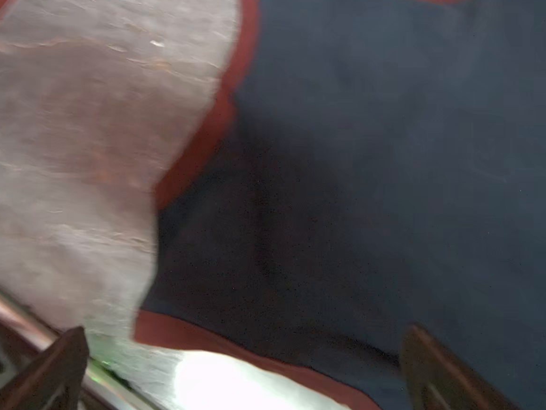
### Measure the gap from the fingertips to the navy cloth near column 450, row 174. Give it in m.
about 0.209 m

